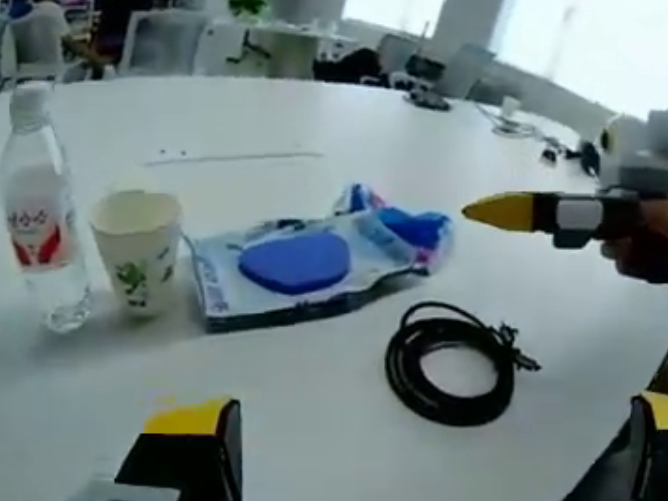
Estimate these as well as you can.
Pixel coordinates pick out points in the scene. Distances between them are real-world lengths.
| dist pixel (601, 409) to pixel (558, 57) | 2599 mm. |
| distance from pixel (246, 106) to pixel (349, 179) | 385 mm. |
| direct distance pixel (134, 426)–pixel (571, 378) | 355 mm. |
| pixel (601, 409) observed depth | 268 mm. |
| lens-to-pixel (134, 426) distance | 216 mm. |
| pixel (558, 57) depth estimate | 2080 mm. |
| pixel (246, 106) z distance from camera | 819 mm. |
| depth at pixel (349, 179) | 582 mm. |
